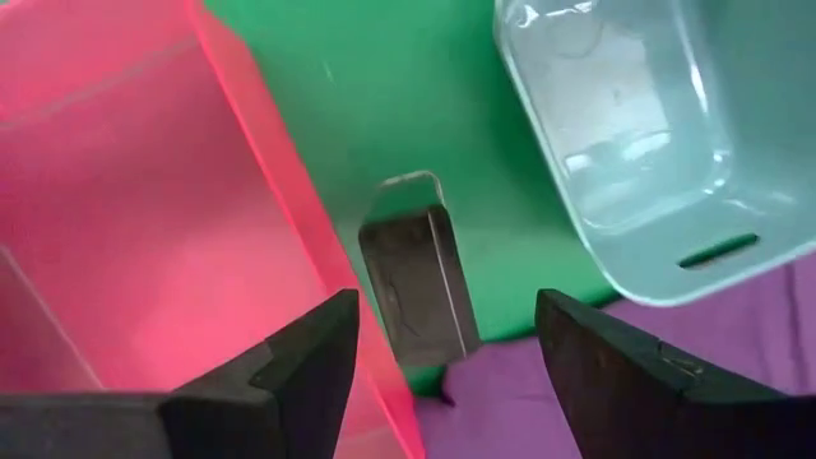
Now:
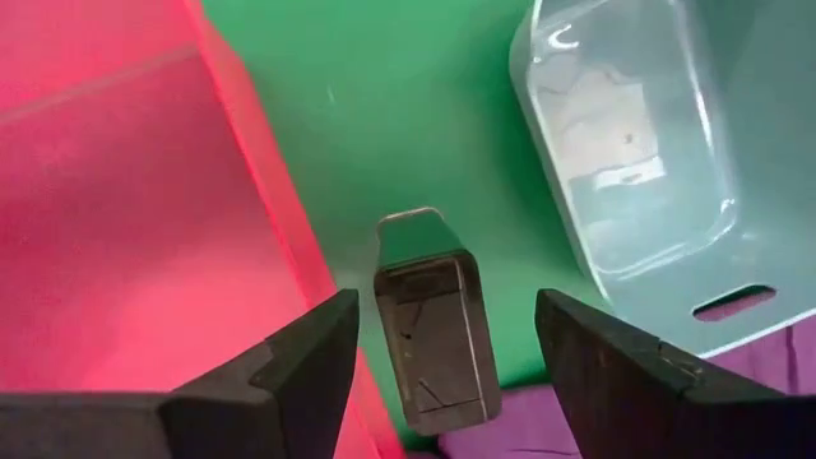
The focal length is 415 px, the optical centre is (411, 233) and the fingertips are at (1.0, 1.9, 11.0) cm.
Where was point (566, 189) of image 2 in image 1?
[553, 150]
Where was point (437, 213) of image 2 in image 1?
[433, 176]
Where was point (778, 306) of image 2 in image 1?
[761, 253]
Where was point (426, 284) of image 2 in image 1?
[404, 239]
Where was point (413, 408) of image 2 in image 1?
[399, 346]
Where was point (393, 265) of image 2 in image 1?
[374, 220]
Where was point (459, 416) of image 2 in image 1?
[443, 353]
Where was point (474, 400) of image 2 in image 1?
[455, 341]
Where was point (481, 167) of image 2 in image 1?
[472, 132]
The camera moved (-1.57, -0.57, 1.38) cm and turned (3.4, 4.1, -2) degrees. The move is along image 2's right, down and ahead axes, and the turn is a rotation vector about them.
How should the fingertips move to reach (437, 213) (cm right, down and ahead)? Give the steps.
Same point in image 1: (433, 176)
Lens distortion: small
With the camera's turn undone = (433, 176) rotated by (-3.4, -4.1, 2) degrees = (405, 201)
Shift in x = 405 − 437 = -32 px
Pixels from centre = 405 − 411 = -6 px
Depth = (focal length × move right − pixels from centre × move ahead) / shift = (415 × (-1.57) − (-6) × 1.38) / (-32) = (-651.55 − (-8.28)) / (-32) = -643.27 / (-32) = 20.1 cm
Right of the camera = (x − centre x) × depth / focal length = (437 − 411) × 20.1 / 415 = 1.3 cm
Down from the camera = (y − centre y) × depth / focal length = (213 − 233) × 20.1 / 415 = -1.0 cm
From the fingertips = (right, down, depth) − fingertips = (1.3, -1.0, 20.1) − (1.0, 1.9, 11.0) = (0.3, -2.9, 9.1) cm
Would the fingertips close on that exact spot? no
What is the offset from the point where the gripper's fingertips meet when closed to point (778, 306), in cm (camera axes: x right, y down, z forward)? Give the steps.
Same point in image 1: (761, 253)
Lens distortion: small
With the camera's turn undone = (761, 253) rotated by (-3.4, -4.1, 2) degrees = (713, 287)
Shift in x = 713 − 778 = -65 px
Pixels from centre = 713 − 411 = 302 px
Depth = (focal length × move right − pixels from centre × move ahead) / shift = (415 × (-1.57) − 302 × 1.38) / (-65) = (-651.55 − 416.76) / (-65) = -1068.31 / (-65) = 16.4 cm
Right of the camera ≈ 14.7 cm
Down from the camera ≈ 3.0 cm
From the fingertips = (right, down, depth) − fingertips = (14.7, 3.0, 16.4) − (1.0, 1.9, 11.0) = (13.7, 1.1, 5.4) cm
Would the fingertips close on that exact spot? no
